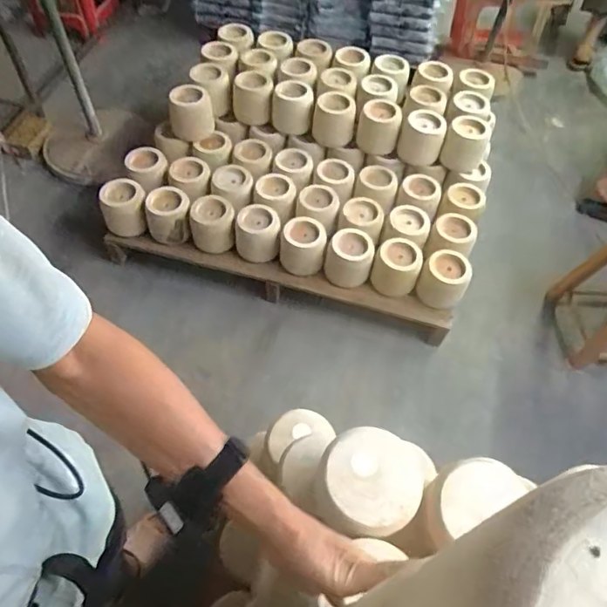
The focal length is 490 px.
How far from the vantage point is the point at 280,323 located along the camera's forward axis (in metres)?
1.64

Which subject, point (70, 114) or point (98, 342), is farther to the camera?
point (70, 114)

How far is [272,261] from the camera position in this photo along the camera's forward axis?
150.7cm

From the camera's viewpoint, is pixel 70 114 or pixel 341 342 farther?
pixel 70 114

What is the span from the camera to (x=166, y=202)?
59.63 inches

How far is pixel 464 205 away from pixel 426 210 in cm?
15.0

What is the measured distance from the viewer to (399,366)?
1.53 metres

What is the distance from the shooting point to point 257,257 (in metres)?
1.52

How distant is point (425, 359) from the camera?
1519mm

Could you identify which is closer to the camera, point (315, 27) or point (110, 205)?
point (110, 205)

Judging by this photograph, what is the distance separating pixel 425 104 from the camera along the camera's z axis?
1.66 m

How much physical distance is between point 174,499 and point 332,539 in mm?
140

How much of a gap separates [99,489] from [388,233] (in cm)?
110.9

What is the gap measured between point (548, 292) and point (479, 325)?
25.6 centimetres

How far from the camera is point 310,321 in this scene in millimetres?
1609

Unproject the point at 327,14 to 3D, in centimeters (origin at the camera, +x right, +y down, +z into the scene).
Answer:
(11.2, -134.5, 226.3)

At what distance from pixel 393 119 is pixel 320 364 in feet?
2.75

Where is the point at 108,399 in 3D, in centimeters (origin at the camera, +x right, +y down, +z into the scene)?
(-15.1, 7.5, 37.8)

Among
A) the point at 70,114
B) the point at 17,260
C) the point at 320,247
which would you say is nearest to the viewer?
the point at 17,260

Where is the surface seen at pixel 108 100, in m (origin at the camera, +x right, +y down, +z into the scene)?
(-0.855, -0.890, 2.134)

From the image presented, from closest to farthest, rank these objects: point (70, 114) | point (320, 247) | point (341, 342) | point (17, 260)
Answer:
point (17, 260) → point (320, 247) → point (341, 342) → point (70, 114)

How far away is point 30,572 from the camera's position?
390 mm

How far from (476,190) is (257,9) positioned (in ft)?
4.77
